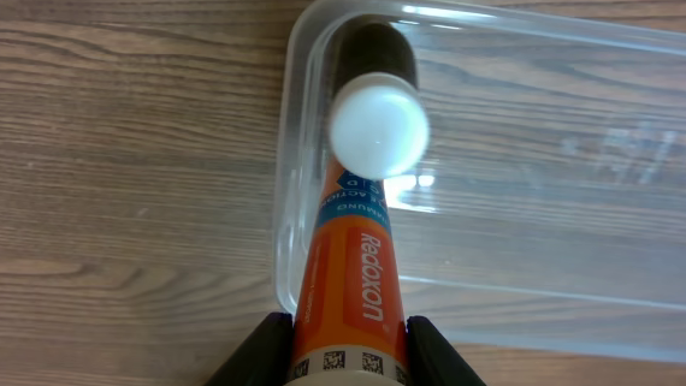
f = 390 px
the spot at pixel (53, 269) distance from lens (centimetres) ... 28.2
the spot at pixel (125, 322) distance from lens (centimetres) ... 30.6
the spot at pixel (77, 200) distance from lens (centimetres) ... 25.5
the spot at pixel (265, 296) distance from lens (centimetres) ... 29.2
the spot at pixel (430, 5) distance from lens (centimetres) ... 20.2
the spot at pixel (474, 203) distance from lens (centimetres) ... 25.6
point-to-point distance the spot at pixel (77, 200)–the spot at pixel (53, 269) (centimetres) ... 6.8
